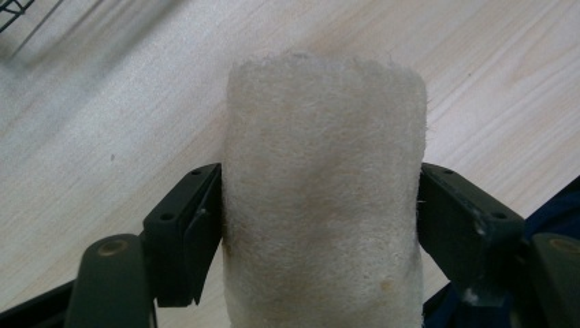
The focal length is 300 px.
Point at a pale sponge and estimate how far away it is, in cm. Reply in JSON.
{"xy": [324, 140], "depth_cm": 7.2}
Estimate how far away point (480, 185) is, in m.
0.149
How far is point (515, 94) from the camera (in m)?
0.138
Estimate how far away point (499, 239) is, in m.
0.065
